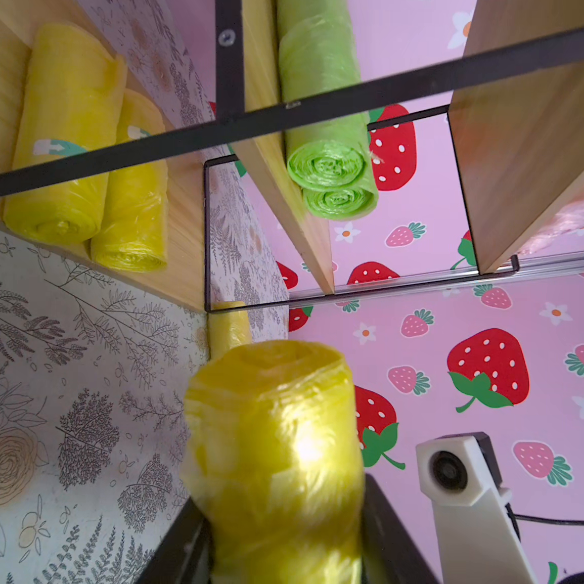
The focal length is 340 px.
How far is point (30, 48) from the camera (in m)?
0.229
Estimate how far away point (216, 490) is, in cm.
6.8
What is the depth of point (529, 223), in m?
0.249
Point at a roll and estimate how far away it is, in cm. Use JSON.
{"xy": [276, 450], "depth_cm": 6.7}
